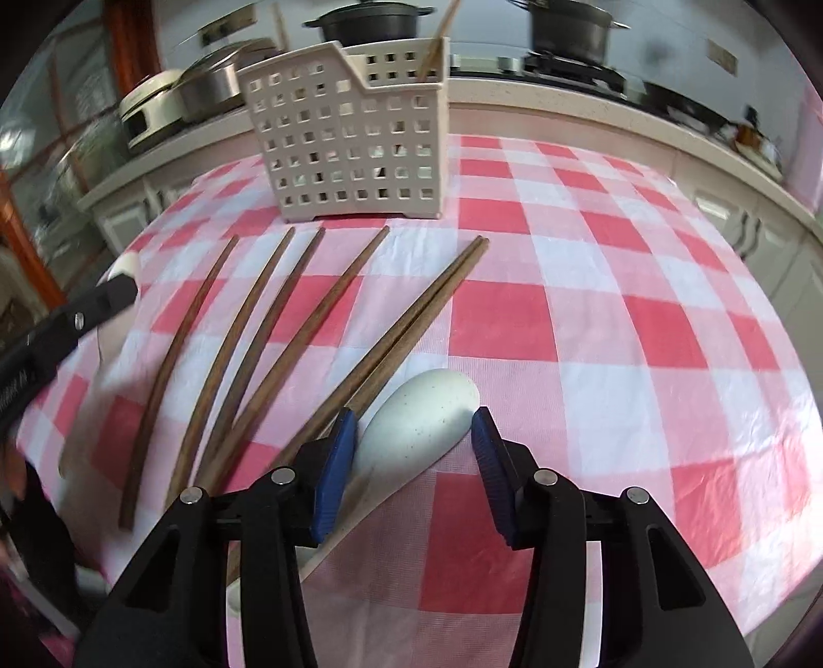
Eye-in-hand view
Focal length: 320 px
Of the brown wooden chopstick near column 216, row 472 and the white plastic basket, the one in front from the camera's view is the brown wooden chopstick.
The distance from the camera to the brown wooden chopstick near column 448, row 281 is 0.185 meters.
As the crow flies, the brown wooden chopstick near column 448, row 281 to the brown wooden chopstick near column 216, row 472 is 0.163 meters.
